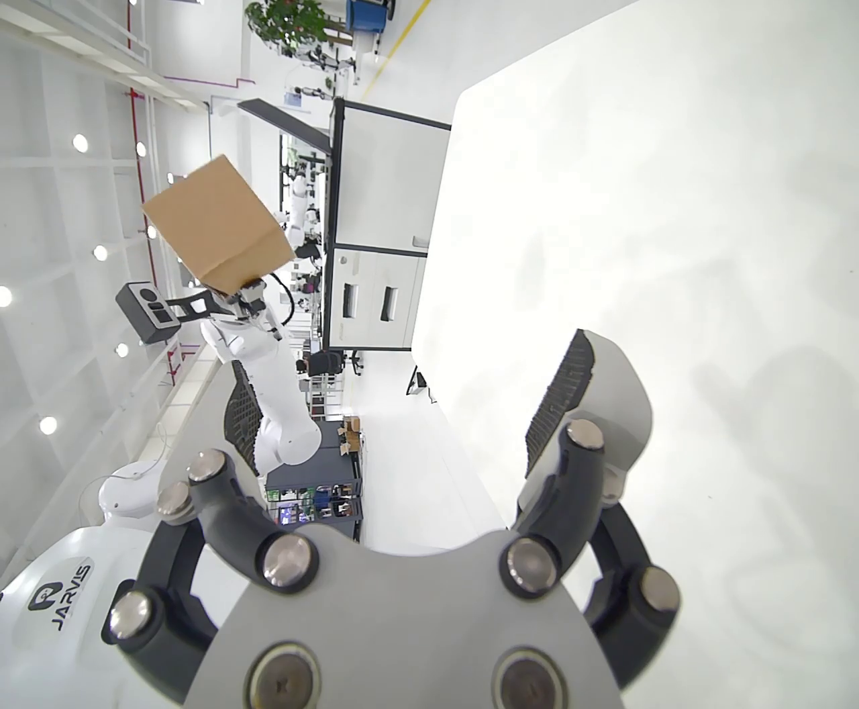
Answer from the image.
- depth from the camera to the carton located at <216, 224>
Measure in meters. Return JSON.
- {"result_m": 0.257}
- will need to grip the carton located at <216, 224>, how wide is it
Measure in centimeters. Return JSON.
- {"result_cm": 7.8}
